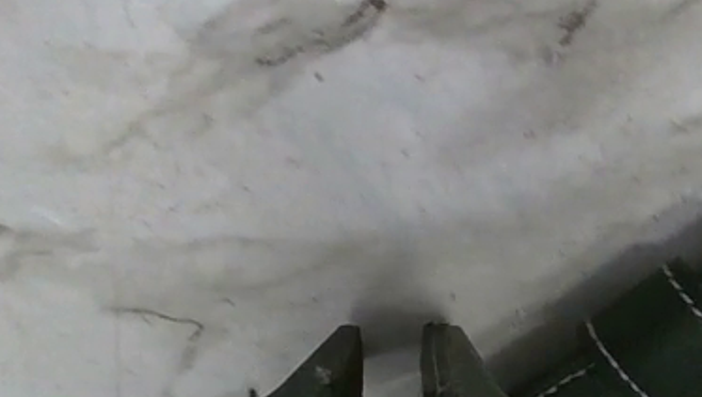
The spot at pixel (283, 264) — depth?
14.4 centimeters.
The spot at pixel (138, 343) to the spot at pixel (127, 285), how far?
1.3 centimeters.
How far back from the lens is the spot at pixel (480, 113)?
13.0 centimeters.
How far back from the lens is the spot at pixel (667, 326)?
12.8 centimeters.
Where along the depth axis is the spot at pixel (85, 164), counting from the camera?
13.6 centimeters.
